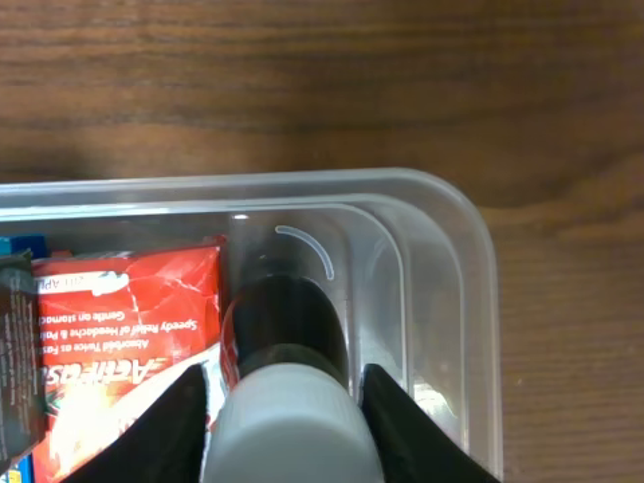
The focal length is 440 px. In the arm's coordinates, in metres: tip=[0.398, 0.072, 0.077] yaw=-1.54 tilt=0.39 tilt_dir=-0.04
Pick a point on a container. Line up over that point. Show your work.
Container: pixel (379, 230)
Going straight down, the gripper lands at: (283, 399)
Error right in the image ≈ 0.040 m
Error up in the image ≈ 0.035 m
Image right, in the arm's axes = (cos(yaw), sin(yaw)) = (cos(-1.54), sin(-1.54)) = (0.031, -1.000)
Image up, in the arm's axes = (-sin(yaw), cos(yaw)) = (1.000, 0.031)
Move = error right × image right + error up × image up = 0.040 × (0.031, -1.000) + 0.035 × (1.000, 0.031) = (0.036, -0.039) m
New position = tip + move = (0.398, 0.072) + (0.036, -0.039) = (0.434, 0.033) m
Distance to move = √(0.036² + (-0.039)²) = 0.053 m
Already lined up (within 0.02 m)? 0.053 ≥ 0.02, so no
